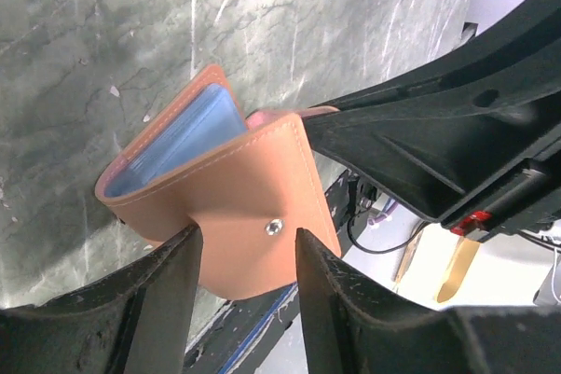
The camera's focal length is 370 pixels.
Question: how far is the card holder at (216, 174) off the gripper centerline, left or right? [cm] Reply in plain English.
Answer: Best guess: 1.8 cm left.

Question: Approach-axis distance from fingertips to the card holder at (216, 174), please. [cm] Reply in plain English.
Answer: Roughly 0.9 cm.

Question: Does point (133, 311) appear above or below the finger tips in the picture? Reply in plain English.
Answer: Point (133, 311) appears below the finger tips in the picture.

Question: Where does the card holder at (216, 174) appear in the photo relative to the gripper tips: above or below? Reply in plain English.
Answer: In the photo, the card holder at (216, 174) is above the gripper tips.

